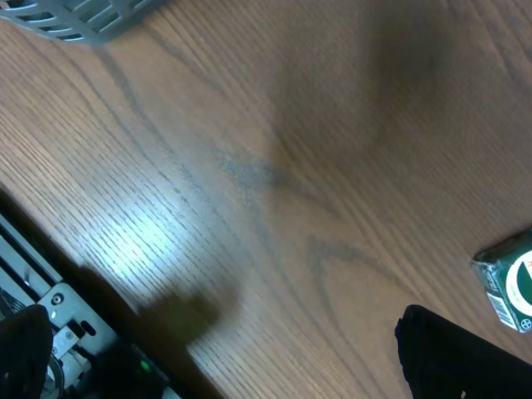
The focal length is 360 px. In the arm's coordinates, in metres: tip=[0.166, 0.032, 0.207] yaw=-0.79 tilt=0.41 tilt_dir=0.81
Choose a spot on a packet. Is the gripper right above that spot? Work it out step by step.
Packet: pixel (529, 280)
Where the gripper would land: (223, 225)
Offset right in the picture ≈ 0.244 m
Offset up in the picture ≈ -0.039 m
Picture right, in the arm's axes = (cos(yaw), sin(yaw)) = (cos(-0.79), sin(-0.79)) = (0.704, -0.710)
Picture up, in the arm's axes = (-sin(yaw), cos(yaw)) = (0.710, 0.704)
Move = offset right × picture right + offset up × picture up = 0.244 × (0.704, -0.710) + (-0.039) × (0.710, 0.704) = (0.144, -0.201) m
New position = tip + move = (0.166, 0.032) + (0.144, -0.201) = (0.310, -0.169) m
Length of the move = √(0.144² + (-0.201)²) = 0.247 m
Lined up (within 0.02 m)? 0.247 ≥ 0.02, so no
